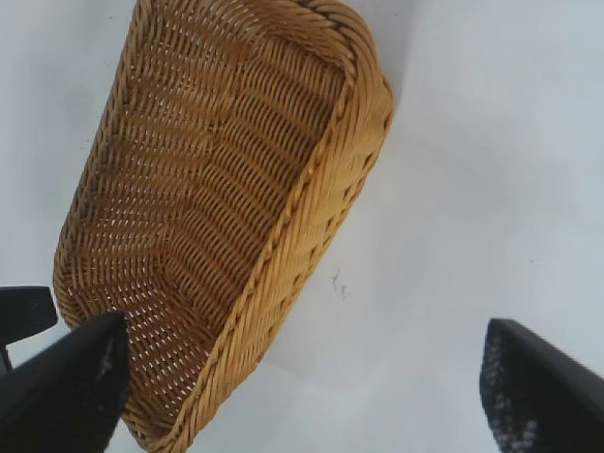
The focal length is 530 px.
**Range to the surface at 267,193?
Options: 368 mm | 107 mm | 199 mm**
368 mm

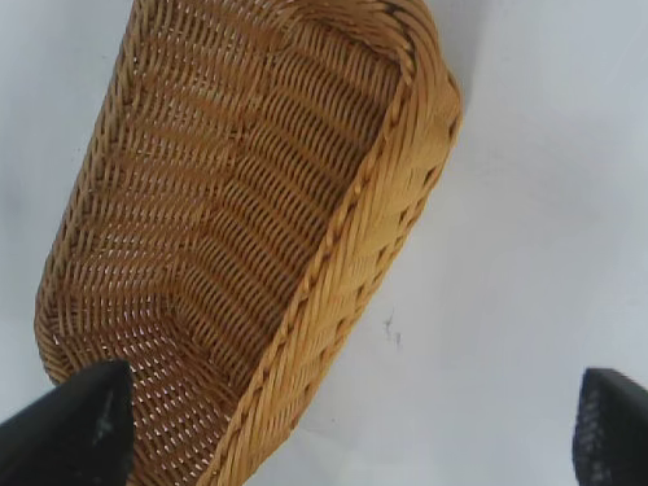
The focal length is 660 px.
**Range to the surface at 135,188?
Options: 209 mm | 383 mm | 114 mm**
383 mm

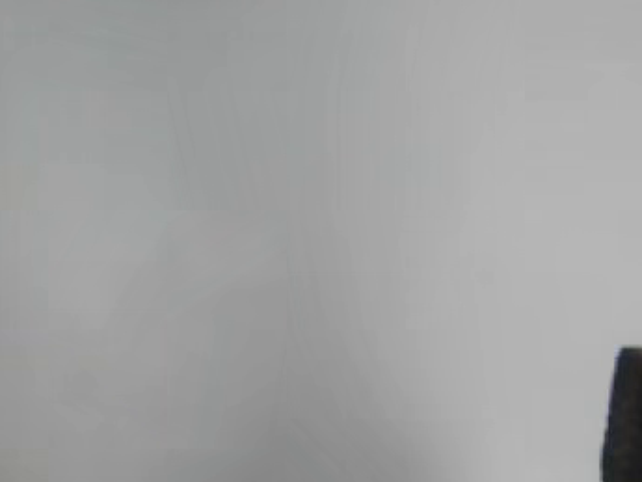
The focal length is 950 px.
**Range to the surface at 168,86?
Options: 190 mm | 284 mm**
284 mm

